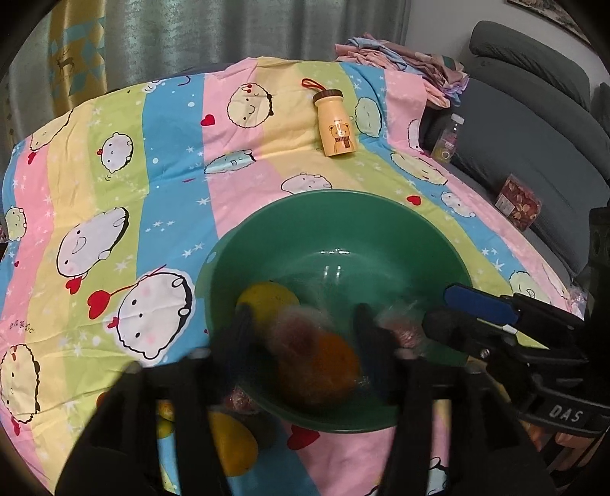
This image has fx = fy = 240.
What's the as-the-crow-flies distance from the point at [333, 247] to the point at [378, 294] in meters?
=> approx 0.072 m
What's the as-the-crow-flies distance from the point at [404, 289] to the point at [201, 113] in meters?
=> approx 0.441 m
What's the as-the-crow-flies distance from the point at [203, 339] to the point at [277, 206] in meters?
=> approx 0.144 m
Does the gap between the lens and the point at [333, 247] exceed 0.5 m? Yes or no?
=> No.
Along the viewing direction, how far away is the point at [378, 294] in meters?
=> Around 0.240 m.
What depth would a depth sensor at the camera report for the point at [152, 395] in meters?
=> Depth: 0.059 m.
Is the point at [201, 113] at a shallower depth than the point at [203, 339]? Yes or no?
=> No.
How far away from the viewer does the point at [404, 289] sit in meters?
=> Roughly 0.236 m.
